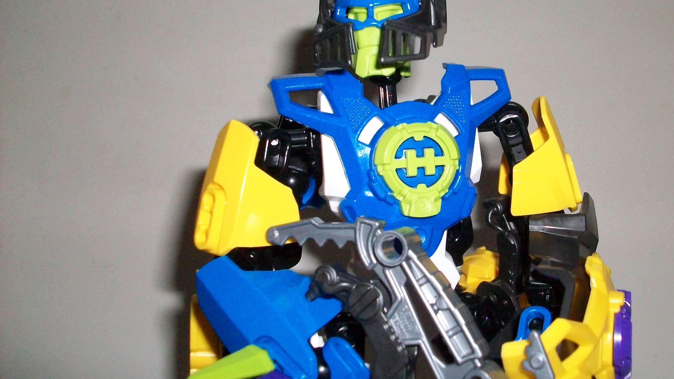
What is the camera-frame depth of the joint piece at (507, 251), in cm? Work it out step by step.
Opposite edges: (501, 195), (522, 292)
True size across the line of sight ≈ 3.4 cm
Apparent size = sqrt((522 - 501)^2 + (292 - 195)^2) = 99 px
Focal length ≈ 810 px
Depth = focal length * true size / apparent size = 810 * 3.4 / 99 = 27.8 cm
